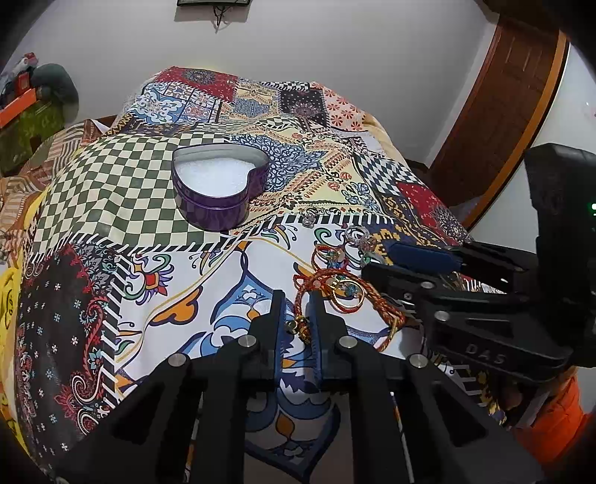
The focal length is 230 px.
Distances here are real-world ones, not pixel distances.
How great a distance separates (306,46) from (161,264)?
1.461 m

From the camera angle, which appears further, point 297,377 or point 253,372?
point 297,377

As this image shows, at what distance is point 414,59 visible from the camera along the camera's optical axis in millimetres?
1119

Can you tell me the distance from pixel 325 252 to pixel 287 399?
10.4 cm

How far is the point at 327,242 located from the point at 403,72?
5.794 feet

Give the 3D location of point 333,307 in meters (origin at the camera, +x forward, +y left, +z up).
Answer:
(0.128, -0.021, -0.039)

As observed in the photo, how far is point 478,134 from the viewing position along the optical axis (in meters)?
1.298

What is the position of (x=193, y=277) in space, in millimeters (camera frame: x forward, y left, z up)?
(144, 72, -26)

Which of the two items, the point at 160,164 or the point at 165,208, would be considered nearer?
the point at 165,208

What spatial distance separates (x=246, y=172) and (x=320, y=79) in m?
1.400

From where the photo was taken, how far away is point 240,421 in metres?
0.047

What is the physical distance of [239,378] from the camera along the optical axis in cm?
6.1

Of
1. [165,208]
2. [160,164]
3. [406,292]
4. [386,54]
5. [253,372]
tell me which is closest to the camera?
[253,372]

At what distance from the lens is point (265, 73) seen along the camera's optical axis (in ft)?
3.624

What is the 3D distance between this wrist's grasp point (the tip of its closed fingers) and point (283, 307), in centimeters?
2.5

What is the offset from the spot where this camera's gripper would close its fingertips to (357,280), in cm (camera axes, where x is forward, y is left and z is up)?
(1.8, -3.9, 0.8)

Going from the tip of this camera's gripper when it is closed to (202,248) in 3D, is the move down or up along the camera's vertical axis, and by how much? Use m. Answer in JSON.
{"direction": "up", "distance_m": 0.028}

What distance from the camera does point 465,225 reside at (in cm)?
104.5

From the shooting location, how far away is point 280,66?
3.559 feet

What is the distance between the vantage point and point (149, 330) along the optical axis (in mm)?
104

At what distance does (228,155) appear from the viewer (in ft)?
0.725

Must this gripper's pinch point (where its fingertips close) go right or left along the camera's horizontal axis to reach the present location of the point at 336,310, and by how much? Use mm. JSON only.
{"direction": "right", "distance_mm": 22}

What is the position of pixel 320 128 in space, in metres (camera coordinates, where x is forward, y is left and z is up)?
(0.470, -0.050, 0.250)

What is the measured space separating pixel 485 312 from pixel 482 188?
1.886 m

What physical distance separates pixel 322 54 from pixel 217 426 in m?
1.578

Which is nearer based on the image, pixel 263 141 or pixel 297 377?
pixel 297 377

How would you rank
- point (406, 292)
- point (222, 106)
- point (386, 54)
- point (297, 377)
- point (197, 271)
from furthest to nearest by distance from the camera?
point (386, 54) → point (222, 106) → point (197, 271) → point (406, 292) → point (297, 377)
